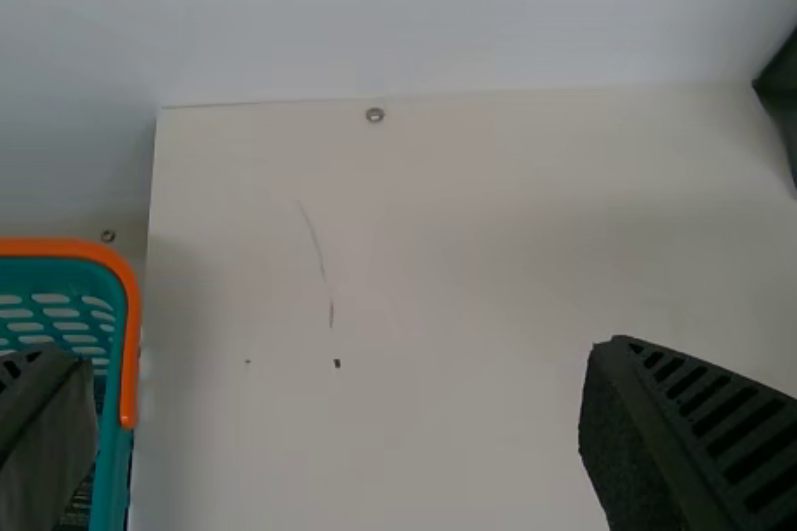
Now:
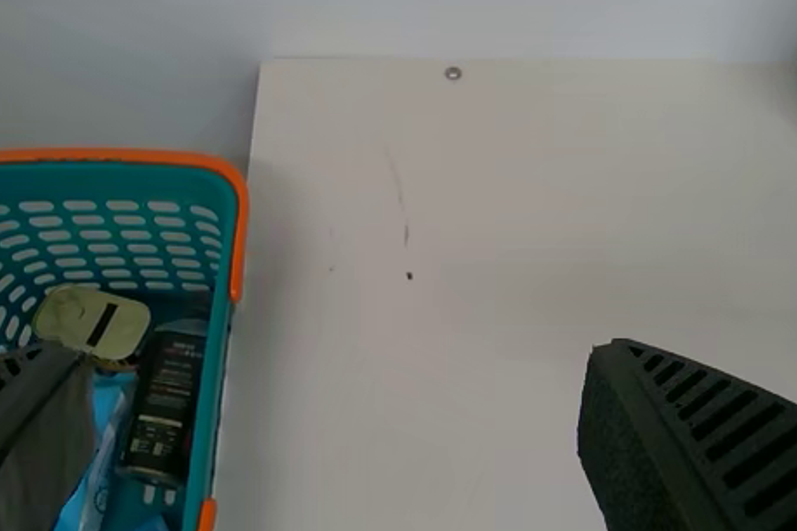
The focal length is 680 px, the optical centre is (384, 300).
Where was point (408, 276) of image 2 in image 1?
[336, 363]
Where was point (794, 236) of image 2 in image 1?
[758, 280]
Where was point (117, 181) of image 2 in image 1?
out of view
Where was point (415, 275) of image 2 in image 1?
[344, 360]
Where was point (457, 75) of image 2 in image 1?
[380, 116]
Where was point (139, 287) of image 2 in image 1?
hidden
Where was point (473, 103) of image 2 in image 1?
[399, 149]
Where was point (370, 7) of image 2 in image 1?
[274, 50]
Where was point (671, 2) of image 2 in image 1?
[608, 26]
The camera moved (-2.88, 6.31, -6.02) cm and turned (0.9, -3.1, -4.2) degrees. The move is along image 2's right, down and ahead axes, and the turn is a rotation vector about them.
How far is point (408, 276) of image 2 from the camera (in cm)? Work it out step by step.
Same point in image 1: (336, 363)
Lens distortion: small
Without the rotation = (336, 363) rotated by (-0.9, 3.1, 4.2) degrees = (368, 371)
Shift in y = 371 - 276 = 95 px
Pixels from centre = 371 - 300 = 71 px
Depth = (focal length × move down - pixels from centre × move ahead) / shift = (680 × 6.31 - 71 × (-6.02)) / 95 = (4290.8 - (-427.42)) / 95 = 4718.22 / 95 = 49.7 cm
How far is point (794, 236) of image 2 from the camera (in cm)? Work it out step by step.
Same point in image 1: (758, 280)
Lens distortion: small
Without the rotation = (758, 280) rotated by (-0.9, 3.1, 4.2) degrees = (807, 320)
Shift in y = 320 - 236 = 84 px
Pixels from centre = 320 - 300 = 20 px
Depth = (focal length × move down - pixels from centre × move ahead) / shift = (680 × 6.31 - 20 × (-6.02)) / 84 = (4290.8 - (-120.4)) / 84 = 4411.2 / 84 = 52.5 cm
